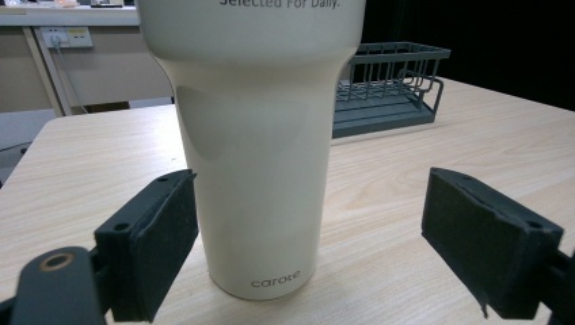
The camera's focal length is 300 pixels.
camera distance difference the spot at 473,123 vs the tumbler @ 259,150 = 36.1 cm
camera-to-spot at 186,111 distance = 12.8 cm
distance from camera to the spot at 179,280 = 19.7 cm
